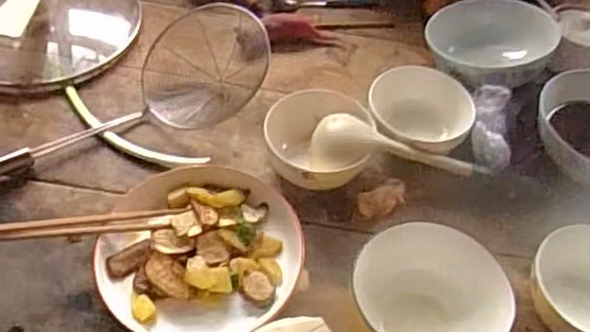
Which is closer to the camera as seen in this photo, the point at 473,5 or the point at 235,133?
the point at 235,133

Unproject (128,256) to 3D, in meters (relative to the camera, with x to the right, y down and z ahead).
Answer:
(-0.175, 0.095, 0.713)

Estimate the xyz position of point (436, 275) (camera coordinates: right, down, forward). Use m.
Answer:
(0.148, 0.114, 0.695)

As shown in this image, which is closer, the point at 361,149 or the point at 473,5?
the point at 361,149

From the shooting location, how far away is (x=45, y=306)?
27.37 inches

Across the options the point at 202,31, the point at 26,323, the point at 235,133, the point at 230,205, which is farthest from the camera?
the point at 202,31

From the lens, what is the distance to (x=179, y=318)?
68.1 cm

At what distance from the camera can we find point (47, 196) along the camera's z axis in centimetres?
78.0

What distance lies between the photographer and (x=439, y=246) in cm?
68.5

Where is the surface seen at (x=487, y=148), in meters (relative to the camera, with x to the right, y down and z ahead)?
(0.235, -0.022, 0.806)

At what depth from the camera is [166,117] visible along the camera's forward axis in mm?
848

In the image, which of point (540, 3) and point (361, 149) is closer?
point (361, 149)

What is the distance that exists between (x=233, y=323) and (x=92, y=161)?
11.08 inches

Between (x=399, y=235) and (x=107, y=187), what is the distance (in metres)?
0.348

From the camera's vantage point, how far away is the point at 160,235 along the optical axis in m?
0.722

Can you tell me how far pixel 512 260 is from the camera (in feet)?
2.529

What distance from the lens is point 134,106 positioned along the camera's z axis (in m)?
0.864

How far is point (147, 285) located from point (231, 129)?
242 millimetres

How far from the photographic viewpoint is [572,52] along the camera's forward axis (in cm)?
93.8

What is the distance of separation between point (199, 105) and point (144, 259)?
0.807ft

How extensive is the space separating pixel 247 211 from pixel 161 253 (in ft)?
0.345

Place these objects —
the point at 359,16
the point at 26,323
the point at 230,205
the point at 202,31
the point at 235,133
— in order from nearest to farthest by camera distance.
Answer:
1. the point at 26,323
2. the point at 230,205
3. the point at 235,133
4. the point at 202,31
5. the point at 359,16

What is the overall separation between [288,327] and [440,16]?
53.5 cm
